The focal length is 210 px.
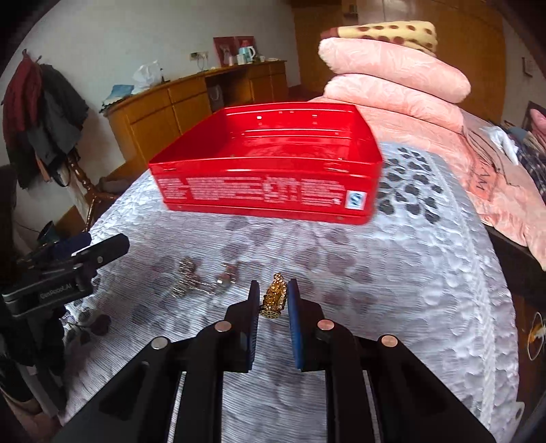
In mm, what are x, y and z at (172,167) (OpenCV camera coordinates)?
(-104, -67, 192)

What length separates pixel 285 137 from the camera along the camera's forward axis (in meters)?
0.361

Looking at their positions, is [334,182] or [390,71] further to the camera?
[390,71]

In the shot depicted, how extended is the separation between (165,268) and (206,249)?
0.151 feet

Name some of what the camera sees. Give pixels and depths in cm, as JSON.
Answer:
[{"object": "red tin", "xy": [266, 191], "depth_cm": 19.1}, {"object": "bed", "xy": [392, 290], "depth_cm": 14.3}, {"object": "gold pendant", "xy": [273, 297], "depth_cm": 12.3}]

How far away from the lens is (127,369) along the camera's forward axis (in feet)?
0.160

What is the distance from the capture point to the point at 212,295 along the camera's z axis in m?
0.160

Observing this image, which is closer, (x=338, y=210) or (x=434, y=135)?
(x=338, y=210)

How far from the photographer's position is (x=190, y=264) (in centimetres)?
18.4

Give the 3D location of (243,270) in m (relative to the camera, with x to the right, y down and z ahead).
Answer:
(-0.025, 0.032, 0.174)

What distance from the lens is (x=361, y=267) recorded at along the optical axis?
6.37 inches

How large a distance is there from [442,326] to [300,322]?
12.7 centimetres

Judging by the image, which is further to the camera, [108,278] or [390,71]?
[390,71]

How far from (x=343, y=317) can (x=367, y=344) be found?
67 millimetres

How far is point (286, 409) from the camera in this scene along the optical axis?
95mm

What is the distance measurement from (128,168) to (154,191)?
1.774 meters

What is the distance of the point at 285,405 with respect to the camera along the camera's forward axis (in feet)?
0.321

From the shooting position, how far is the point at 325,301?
147mm
